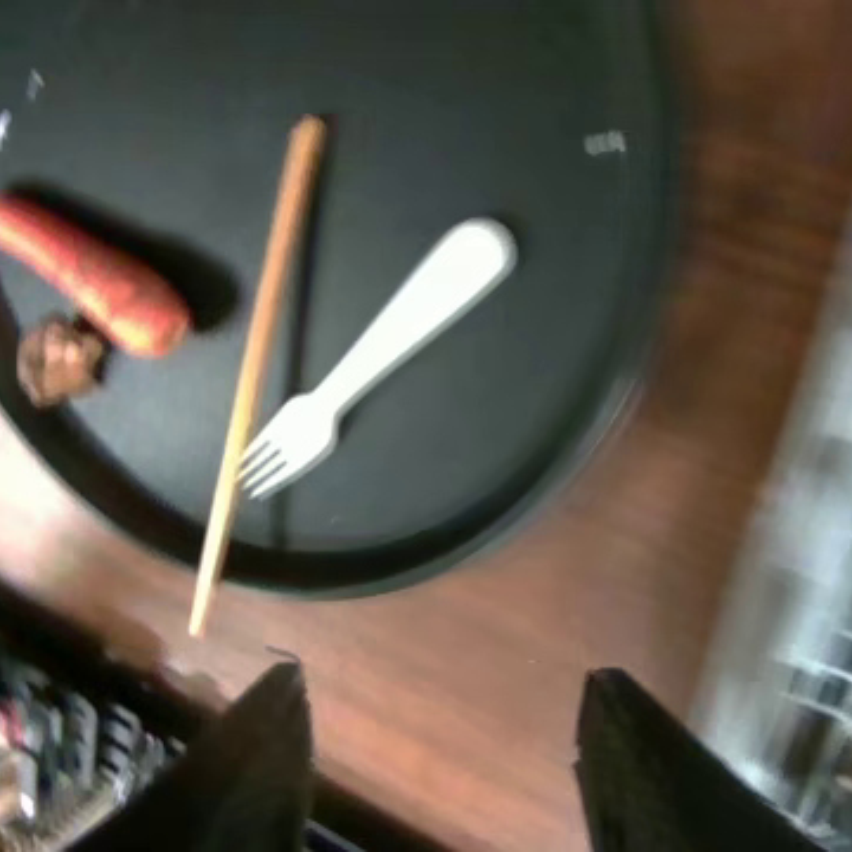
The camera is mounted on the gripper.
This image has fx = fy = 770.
Is a rightward sweep from the image centre the one that risks meeting the carrot?
[A] no [B] yes
A
If only the gripper can be moved, which way, left or right, should it go in the camera image to line up with the carrot?
[A] left [B] right
A
